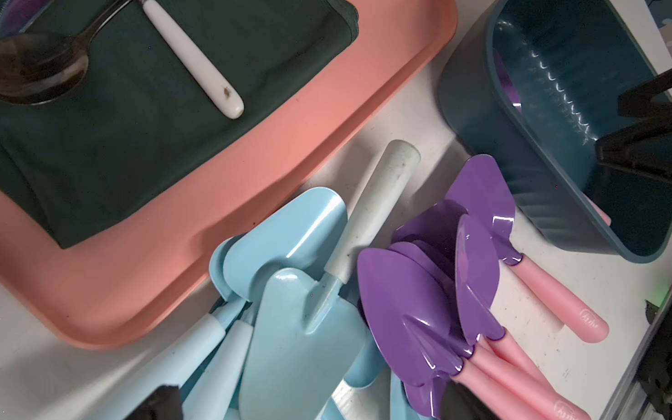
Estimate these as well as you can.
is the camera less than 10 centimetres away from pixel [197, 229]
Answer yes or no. no
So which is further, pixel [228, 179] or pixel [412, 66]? pixel [412, 66]
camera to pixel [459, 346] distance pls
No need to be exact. 23 centimetres
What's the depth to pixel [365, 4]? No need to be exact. 27 centimetres
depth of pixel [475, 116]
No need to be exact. 26 centimetres
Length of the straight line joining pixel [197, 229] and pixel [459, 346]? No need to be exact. 20 centimetres
